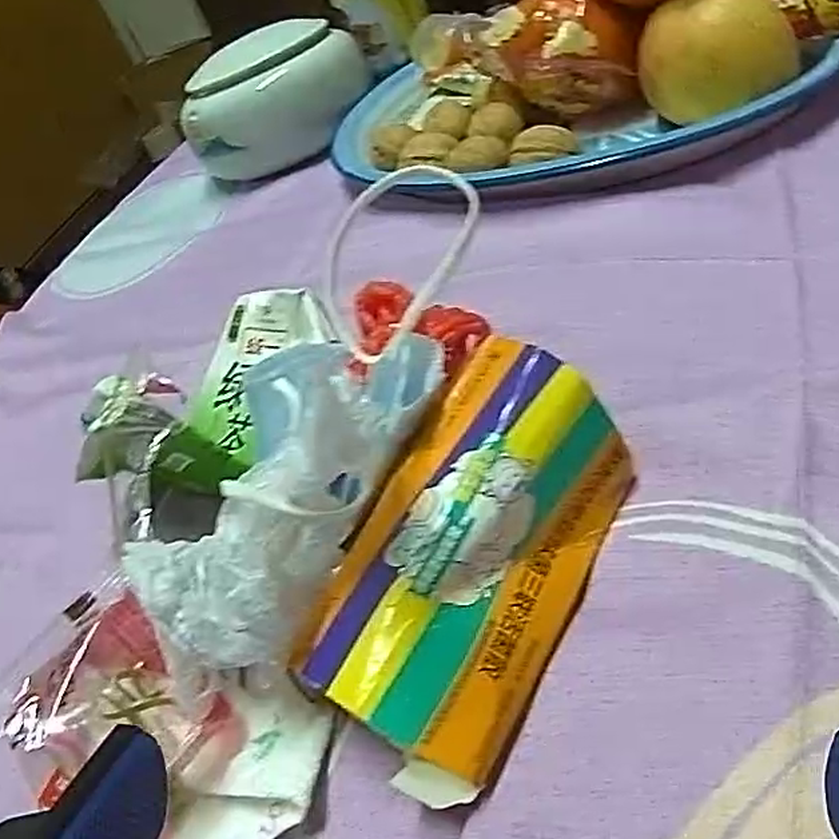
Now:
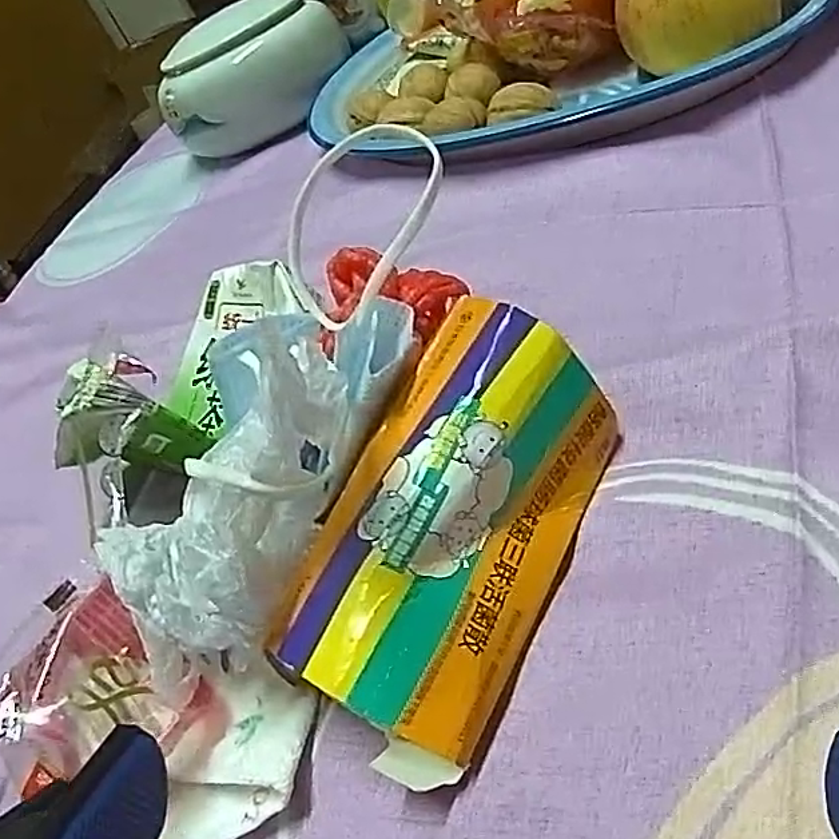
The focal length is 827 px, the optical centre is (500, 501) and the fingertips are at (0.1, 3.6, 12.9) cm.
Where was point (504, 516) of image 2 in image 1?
[524, 549]
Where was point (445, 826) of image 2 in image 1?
out of view
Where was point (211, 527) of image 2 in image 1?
[244, 547]
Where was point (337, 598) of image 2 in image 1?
[363, 621]
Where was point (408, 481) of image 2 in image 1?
[435, 512]
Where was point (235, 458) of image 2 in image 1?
[272, 483]
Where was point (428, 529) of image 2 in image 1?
[453, 559]
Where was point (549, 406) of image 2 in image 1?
[572, 446]
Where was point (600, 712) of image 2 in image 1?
[613, 738]
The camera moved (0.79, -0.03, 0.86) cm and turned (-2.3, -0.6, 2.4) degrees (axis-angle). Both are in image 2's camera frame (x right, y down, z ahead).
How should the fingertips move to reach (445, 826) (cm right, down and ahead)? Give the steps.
Same point in image 1: out of view, so can't triangulate
Estimated depth ≈ 17.2 cm
Right of the camera ≈ -1.2 cm
Down from the camera ≈ 7.2 cm
From the fingertips = (right, down, depth) − fingertips = (-1.2, 7.2, 17.2) − (0.1, 3.6, 12.9) = (-1.3, 3.6, 4.3) cm
Between the fingers? no
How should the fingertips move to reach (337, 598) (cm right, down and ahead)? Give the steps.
Same point in image 1: (363, 621)
Lens distortion: small
With the camera's turn undone = (363, 621) rotated by (2.3, 0.6, -2.4) degrees = (377, 593)
Parallax in x = 377 − 337 = 40 px
Pixels from centre = 377 − 500 = -123 px
Depth = (focal length × move right − pixels from centre × move ahead) ÷ parallax = (827 × 0.79 − (-123) × 0.86) ÷ 40 = (653.33 − (-105.78)) ÷ 40 = 759.11 ÷ 40 = 19.0 cm
Right of the camera = (x − centre x) × depth ÷ focal length = (337 − 500) × 19.0 ÷ 827 = -3.7 cm
Down from the camera = (y − centre y) × depth ÷ focal length = (598 − 501) × 19.0 ÷ 827 = 2.2 cm
From the fingertips = (right, down, depth) − fingertips = (-3.7, 2.2, 19.0) − (0.1, 3.6, 12.9) = (-3.8, -1.4, 6.1) cm
Between the fingers? no
